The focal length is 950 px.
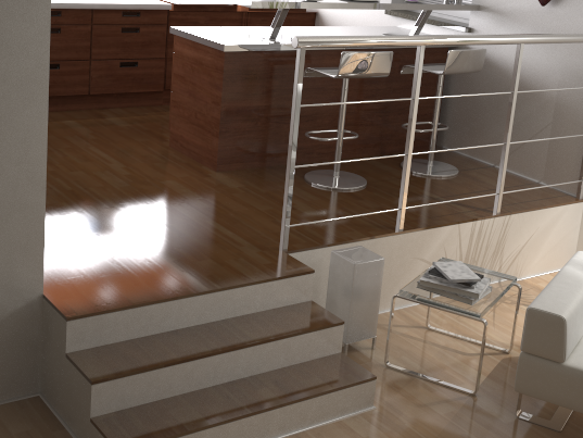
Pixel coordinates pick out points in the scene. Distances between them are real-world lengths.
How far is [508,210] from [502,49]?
1321 millimetres

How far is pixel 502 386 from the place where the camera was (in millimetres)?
4505

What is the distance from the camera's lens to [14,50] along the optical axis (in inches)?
140

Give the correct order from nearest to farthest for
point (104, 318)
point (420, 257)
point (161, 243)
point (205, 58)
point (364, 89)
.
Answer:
point (104, 318)
point (161, 243)
point (420, 257)
point (205, 58)
point (364, 89)

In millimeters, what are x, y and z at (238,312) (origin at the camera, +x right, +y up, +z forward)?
(-234, -408, 4271)

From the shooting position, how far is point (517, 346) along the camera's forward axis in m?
4.93

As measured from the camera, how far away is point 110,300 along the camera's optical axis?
3.96 m

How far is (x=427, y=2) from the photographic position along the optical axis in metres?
6.25

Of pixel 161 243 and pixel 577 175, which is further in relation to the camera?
pixel 577 175

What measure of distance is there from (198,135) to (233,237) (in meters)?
1.36

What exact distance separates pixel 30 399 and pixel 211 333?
79cm

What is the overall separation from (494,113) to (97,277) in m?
3.34

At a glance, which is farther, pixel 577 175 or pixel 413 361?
pixel 577 175

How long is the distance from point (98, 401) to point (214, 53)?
8.62 feet

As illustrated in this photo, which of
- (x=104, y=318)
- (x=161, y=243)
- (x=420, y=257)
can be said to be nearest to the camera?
(x=104, y=318)

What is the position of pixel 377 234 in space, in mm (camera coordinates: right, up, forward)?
(450, -76, 5002)

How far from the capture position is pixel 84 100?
7039 mm

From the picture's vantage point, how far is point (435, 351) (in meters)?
4.79

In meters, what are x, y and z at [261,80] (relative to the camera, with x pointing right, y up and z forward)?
(-0.19, 0.85, 5.80)

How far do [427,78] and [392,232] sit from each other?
75.5 inches

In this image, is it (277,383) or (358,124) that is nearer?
(277,383)

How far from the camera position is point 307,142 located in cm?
617

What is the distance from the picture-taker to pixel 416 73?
4.82 meters
